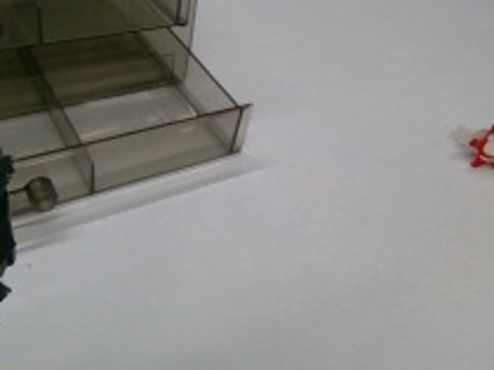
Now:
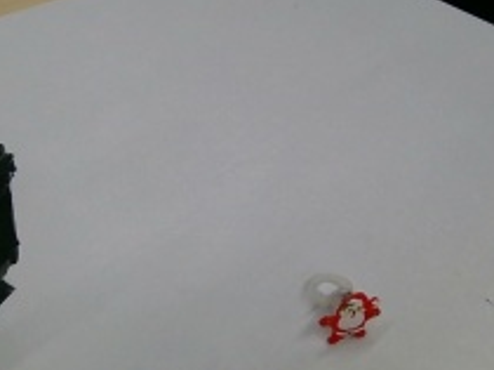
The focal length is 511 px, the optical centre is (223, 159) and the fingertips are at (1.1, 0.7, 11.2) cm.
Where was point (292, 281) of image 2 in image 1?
[440, 128]
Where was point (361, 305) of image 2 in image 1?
out of view
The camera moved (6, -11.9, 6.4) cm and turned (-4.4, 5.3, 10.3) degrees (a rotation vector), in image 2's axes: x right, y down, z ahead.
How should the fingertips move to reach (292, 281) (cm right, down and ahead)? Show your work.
Same point in image 1: (440, 128)
Lens distortion: small
Corrected for the turn = (440, 128) rotated by (4.4, -5.3, -10.3) degrees = (376, 57)
Parallax in y = 57 - 281 = -224 px
Pixels from centre = 57 - 159 = -102 px
Depth = (focal length · move down - pixels from centre · move ahead) / parallax = (511 · (-11.9) - (-102) · 6.4) / (-224) = (-6080.9 - (-652.8)) / (-224) = -5428.1 / (-224) = 24.2 cm
Right of the camera = (x - centre x) · depth / focal length = (292 - 223) · 24.2 / 511 = 3.3 cm
Down from the camera = (y - centre y) · depth / focal length = (281 - 159) · 24.2 / 511 = 5.8 cm
From the fingertips = (right, down, depth) - fingertips = (3.3, 5.8, 24.2) - (1.1, 0.7, 11.2) = (2.2, 5.1, 13.0) cm
Is that point where the fingertips would close? no
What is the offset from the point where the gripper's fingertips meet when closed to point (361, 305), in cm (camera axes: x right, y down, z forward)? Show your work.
Same point in image 1: out of view, so can't triangulate
Depth by eye ≈ 21.7 cm
Right of the camera = (x - centre x) · depth / focal length = (361 - 223) · 21.7 / 511 = 5.9 cm
Down from the camera = (y - centre y) · depth / focal length = (305 - 159) · 21.7 / 511 = 6.2 cm
From the fingertips = (right, down, depth) - fingertips = (5.9, 6.2, 21.7) - (1.1, 0.7, 11.2) = (4.8, 5.5, 10.5) cm
Is that point where the fingertips would close? no
